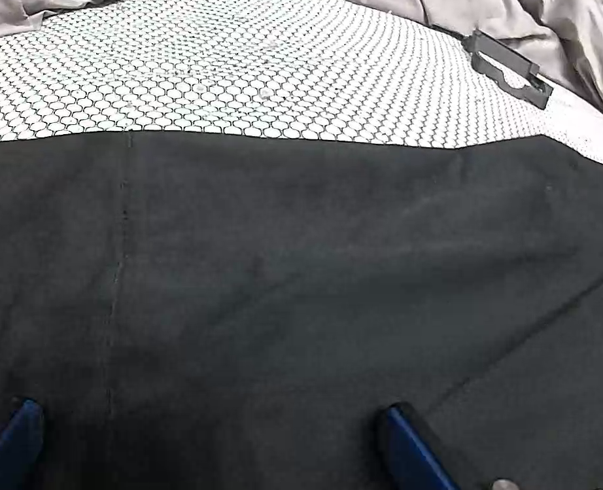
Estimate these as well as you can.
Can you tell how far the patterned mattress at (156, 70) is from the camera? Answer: 25.3cm
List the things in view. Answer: Black cloth, white honeycomb-patterned surface, grey-brown fabric, black piece with an opening, blue-and-black gripper fingers
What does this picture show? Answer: It shows a gripper's view of black cloth in front of a white honeycomb-patterned surface, with grey-brown fabric and a black piece at the far side.
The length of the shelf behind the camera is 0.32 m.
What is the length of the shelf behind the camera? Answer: 0.32 m
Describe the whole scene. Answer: A wide piece of black cloth fills most of the view, with a white surface covered in a dark honeycomb pattern beyond it. Grey-brown fabric is bunched along the far edge, and a black piece with an opening in it lies near the top right. Two blue-and-black gripper fingers show at the bottom.
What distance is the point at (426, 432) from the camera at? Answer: 9.7cm
